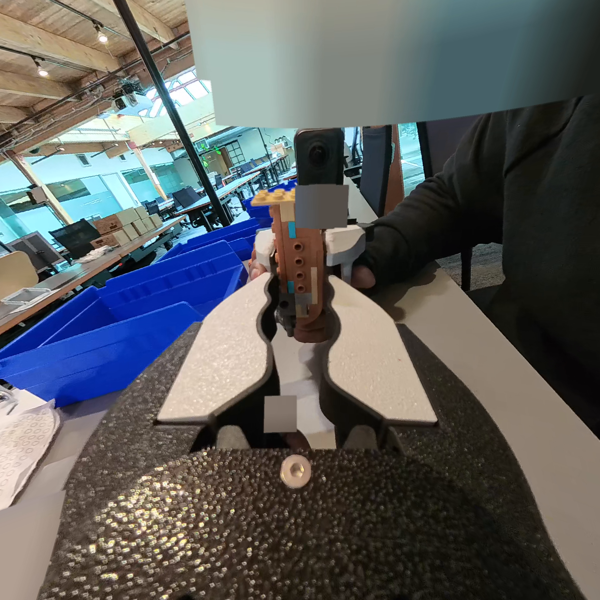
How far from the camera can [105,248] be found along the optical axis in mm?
2277

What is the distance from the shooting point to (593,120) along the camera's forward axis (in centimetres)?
15.9

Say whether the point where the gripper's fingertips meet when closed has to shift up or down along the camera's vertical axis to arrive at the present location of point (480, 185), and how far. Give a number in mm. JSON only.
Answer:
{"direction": "up", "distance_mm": 123}

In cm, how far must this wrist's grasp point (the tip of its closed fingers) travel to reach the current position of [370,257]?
19.7

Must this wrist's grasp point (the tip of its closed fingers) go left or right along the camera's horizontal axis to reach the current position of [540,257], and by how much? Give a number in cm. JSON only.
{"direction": "right", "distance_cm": 19.8}

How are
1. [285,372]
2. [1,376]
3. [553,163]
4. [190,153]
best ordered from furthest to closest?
[190,153] → [1,376] → [285,372] → [553,163]

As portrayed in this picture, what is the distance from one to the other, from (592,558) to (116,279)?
61.9cm

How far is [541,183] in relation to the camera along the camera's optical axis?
20.1cm

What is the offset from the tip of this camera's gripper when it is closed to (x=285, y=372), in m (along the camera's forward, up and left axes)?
(0.138, -0.091, 0.015)

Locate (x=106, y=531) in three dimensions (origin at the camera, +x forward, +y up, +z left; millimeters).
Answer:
(41, -38, 32)

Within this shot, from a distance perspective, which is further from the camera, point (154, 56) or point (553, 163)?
point (154, 56)

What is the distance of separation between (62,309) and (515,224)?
620mm

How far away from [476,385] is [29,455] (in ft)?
1.52

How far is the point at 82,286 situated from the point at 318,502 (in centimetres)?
240.0

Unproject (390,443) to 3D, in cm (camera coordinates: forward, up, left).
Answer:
(6.1, -3.5, -2.2)

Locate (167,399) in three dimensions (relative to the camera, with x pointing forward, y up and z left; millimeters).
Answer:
(66, -26, 35)

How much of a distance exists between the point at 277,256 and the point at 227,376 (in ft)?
0.24

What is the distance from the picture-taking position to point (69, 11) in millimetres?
3372

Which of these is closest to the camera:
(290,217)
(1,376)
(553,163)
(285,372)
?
(290,217)

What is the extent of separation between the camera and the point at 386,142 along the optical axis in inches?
30.47

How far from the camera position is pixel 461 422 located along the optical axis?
0.06m

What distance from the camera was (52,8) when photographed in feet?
10.77

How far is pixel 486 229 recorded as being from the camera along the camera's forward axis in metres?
0.33

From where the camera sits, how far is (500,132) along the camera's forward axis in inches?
10.10

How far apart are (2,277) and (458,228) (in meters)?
2.17

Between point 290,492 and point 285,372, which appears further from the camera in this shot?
point 285,372

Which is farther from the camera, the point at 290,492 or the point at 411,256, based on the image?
the point at 411,256
